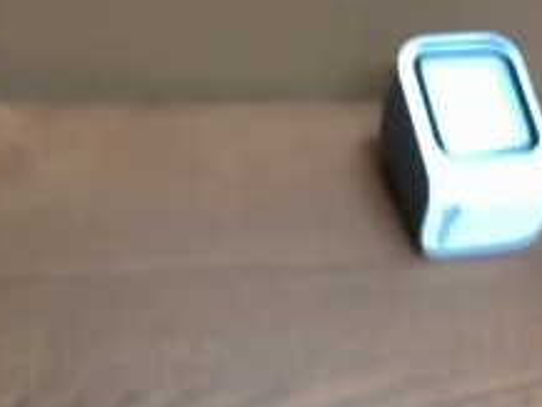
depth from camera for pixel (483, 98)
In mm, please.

The z-distance from the camera to pixel (483, 98) is 539 mm.

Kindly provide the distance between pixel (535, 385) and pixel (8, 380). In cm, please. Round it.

The Euclidean distance from pixel (535, 385) to pixel (8, 380) measures 31 cm.

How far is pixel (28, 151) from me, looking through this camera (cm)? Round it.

Pixel (28, 151) is at a depth of 57 cm.

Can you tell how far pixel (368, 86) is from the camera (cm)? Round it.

The depth of pixel (368, 86) is 65 cm.

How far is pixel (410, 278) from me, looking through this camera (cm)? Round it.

The camera is separated from pixel (410, 278) by 53 cm.

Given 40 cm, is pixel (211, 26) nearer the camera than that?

nope

